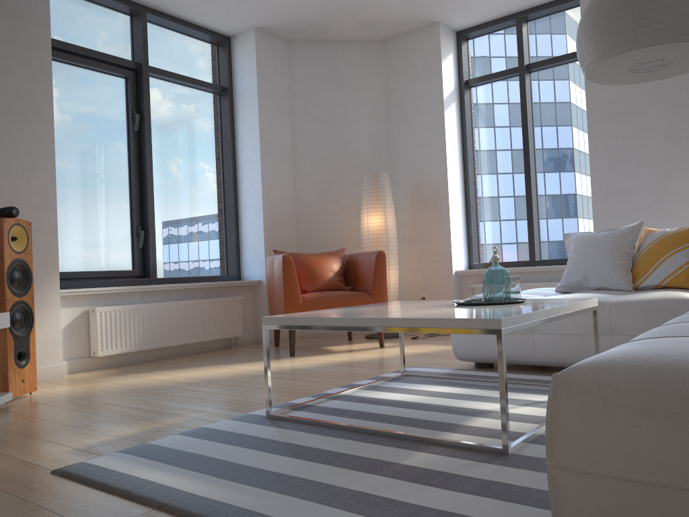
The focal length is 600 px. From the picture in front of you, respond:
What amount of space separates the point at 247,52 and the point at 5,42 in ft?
7.62

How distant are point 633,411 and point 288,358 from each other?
3.63 m

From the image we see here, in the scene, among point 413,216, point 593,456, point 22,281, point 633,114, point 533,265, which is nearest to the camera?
point 593,456

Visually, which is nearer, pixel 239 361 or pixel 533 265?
pixel 239 361

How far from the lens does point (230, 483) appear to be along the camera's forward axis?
1.76m

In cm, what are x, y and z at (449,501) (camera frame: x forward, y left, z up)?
(154, -27, -63)

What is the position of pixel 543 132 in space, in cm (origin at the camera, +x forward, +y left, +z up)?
(560, -187, 118)

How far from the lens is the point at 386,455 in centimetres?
196

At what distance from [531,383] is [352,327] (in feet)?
3.84

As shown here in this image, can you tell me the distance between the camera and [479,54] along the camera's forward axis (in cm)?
600

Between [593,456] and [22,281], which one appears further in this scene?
[22,281]

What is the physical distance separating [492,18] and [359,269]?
2807 millimetres

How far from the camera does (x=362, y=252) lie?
5188 mm

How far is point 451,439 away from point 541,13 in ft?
15.5

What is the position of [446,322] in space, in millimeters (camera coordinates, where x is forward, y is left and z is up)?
(2023, -346, -216)

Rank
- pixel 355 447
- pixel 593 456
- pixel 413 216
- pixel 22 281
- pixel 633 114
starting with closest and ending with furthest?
pixel 593 456, pixel 355 447, pixel 22 281, pixel 633 114, pixel 413 216

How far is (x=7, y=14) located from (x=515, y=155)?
4.33 m

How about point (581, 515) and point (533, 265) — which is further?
point (533, 265)

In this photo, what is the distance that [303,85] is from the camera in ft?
19.8

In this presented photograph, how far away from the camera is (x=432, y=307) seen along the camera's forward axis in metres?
2.62

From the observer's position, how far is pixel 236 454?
80.3 inches

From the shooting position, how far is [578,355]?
3.18m

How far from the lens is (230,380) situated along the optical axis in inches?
143
